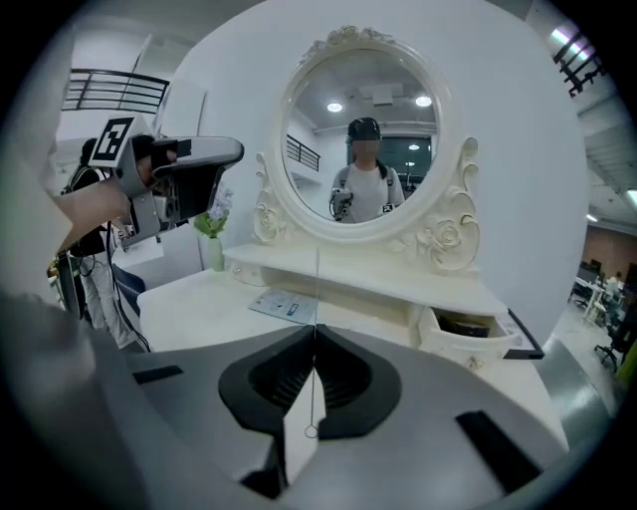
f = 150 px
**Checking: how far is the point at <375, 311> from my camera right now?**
Around 13.1 in.

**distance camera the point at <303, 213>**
About 16.6 in.

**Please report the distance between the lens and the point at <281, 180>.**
The point at <281, 180> sits about 16.8 in away.

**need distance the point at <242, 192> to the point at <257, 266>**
Estimated: 14.0 in.

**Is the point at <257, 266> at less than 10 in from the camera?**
no

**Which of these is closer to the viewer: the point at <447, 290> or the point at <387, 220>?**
That's the point at <447, 290>.

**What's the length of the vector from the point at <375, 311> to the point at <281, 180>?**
Somewhere around 17.6 in.

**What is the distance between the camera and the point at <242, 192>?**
Its depth is about 22.0 in.

